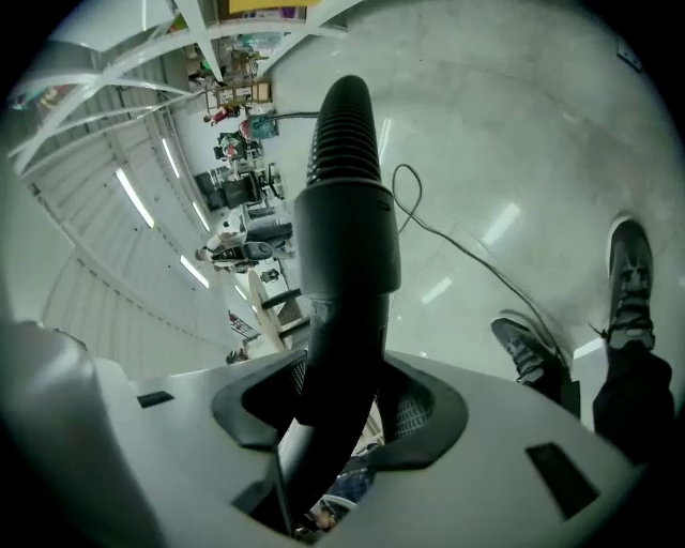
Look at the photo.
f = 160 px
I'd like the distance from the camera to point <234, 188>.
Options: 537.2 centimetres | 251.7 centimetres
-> 251.7 centimetres
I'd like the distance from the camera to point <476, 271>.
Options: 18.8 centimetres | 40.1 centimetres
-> 40.1 centimetres
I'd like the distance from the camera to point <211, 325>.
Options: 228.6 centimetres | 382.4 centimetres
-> 382.4 centimetres
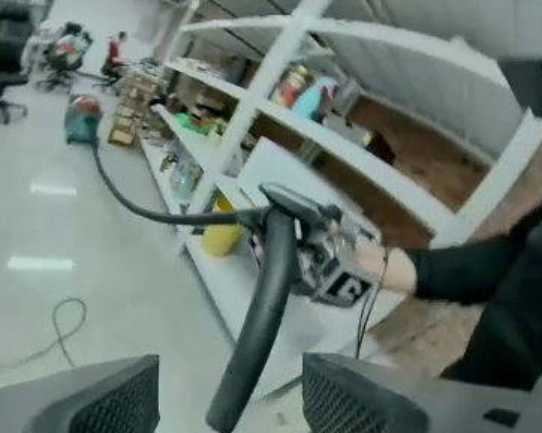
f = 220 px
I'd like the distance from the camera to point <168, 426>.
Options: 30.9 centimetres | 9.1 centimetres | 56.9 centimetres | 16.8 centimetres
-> 56.9 centimetres
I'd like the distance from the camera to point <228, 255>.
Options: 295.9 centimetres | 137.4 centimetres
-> 137.4 centimetres
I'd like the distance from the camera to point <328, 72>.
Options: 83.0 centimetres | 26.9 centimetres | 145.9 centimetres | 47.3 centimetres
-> 145.9 centimetres
